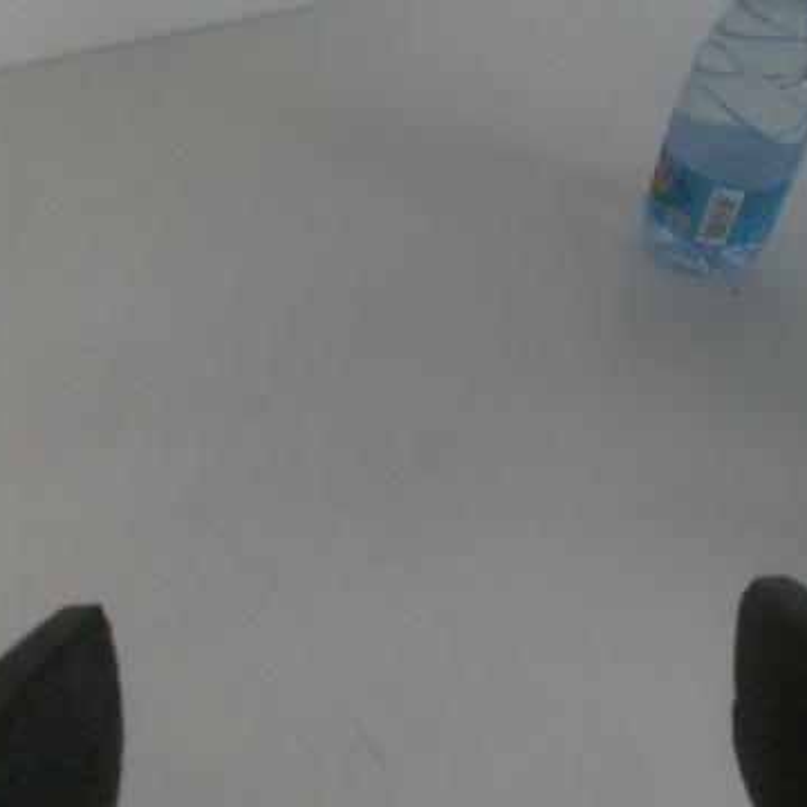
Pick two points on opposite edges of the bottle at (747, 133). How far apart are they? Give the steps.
True size ≈ 6.0 cm
Edges: (676, 110), (803, 152)
Size in pixels = sqrt((803 - 676)^2 + (152 - 110)^2) = 134 px
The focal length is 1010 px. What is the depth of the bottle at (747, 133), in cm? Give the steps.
Depth = focal length * true size / size in pixels = 1010 * 6.0 / 134 = 45.2 cm
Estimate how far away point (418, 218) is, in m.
0.546
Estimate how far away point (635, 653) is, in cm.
37.7
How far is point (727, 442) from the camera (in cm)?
45.0
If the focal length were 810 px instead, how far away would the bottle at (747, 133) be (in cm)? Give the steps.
Depth = focal length * true size / size in pixels = 810 * 6.0 / 134 = 36.3 cm
